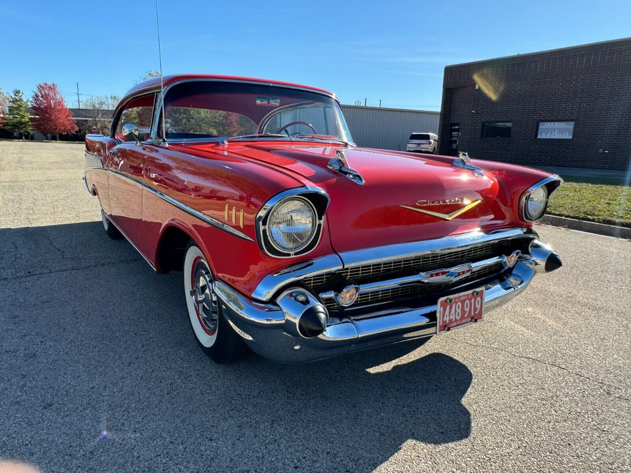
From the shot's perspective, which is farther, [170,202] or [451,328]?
[170,202]

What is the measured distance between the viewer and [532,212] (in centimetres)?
265

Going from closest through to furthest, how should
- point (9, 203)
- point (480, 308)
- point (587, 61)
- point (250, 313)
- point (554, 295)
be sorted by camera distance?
point (250, 313) < point (480, 308) < point (554, 295) < point (9, 203) < point (587, 61)

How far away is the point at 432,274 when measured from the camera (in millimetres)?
2086

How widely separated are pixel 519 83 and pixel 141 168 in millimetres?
16308

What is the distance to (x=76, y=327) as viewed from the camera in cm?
279

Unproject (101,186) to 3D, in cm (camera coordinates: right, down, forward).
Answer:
(-224, -53, 450)

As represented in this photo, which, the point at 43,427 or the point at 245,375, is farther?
the point at 245,375

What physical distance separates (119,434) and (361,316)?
3.80 feet

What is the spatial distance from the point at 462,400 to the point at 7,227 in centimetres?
549

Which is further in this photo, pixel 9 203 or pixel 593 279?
pixel 9 203

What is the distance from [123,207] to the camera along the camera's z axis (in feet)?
11.9

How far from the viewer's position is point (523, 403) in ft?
7.00

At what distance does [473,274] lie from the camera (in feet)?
7.84

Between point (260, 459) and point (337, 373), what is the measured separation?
0.74m

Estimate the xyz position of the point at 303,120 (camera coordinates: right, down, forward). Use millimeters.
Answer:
(-92, -919, 3422)

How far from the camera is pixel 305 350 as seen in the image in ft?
6.04

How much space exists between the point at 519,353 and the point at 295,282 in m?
1.63

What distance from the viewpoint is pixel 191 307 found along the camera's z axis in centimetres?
259

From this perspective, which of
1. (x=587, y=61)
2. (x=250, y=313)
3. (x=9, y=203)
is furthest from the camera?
(x=587, y=61)

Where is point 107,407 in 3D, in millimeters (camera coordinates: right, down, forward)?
(-972, 799, 2010)

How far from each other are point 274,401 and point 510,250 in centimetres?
163

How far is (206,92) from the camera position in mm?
3008
